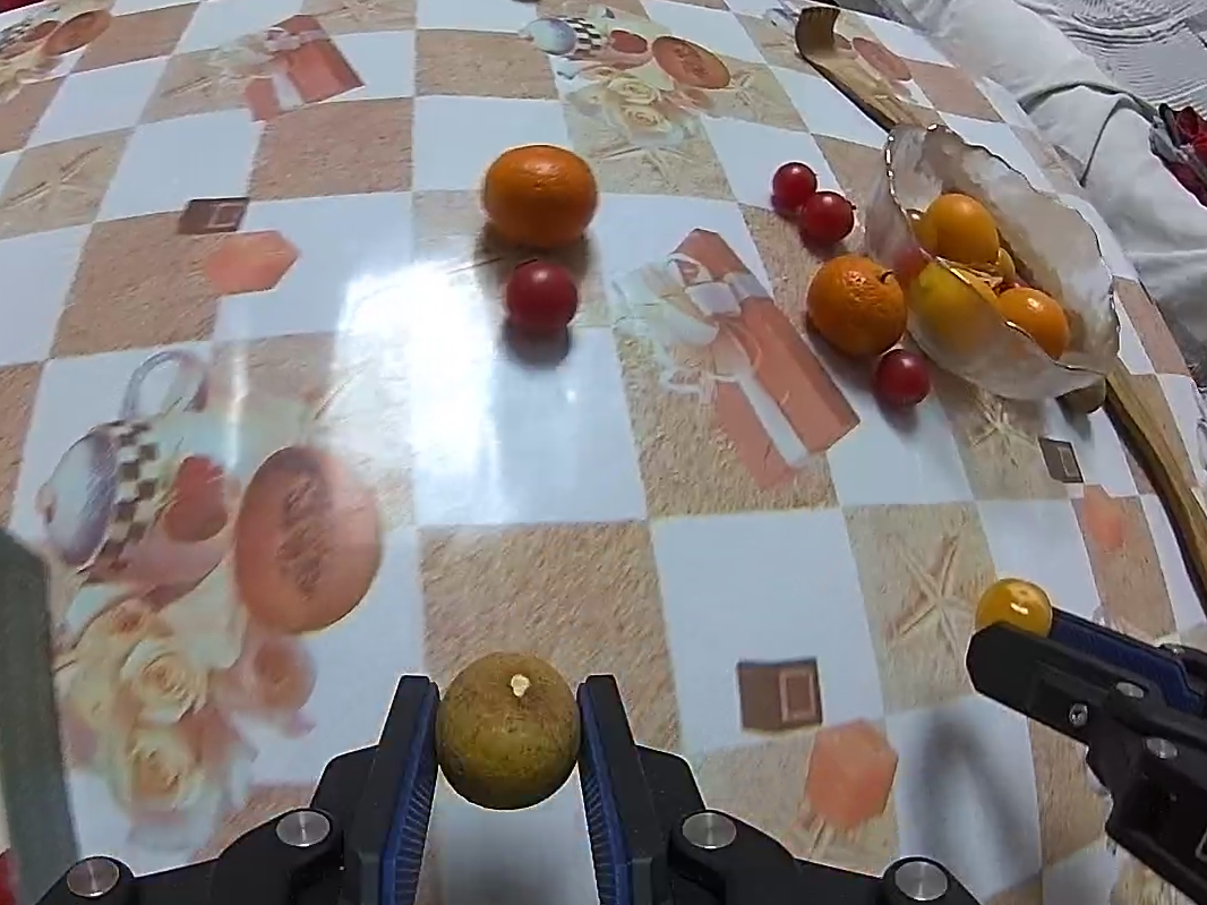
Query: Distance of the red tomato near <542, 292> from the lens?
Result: 0.198m
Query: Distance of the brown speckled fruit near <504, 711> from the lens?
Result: 0.103m
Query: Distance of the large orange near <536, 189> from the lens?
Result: 0.203m
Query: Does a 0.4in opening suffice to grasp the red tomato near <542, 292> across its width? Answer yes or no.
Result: No
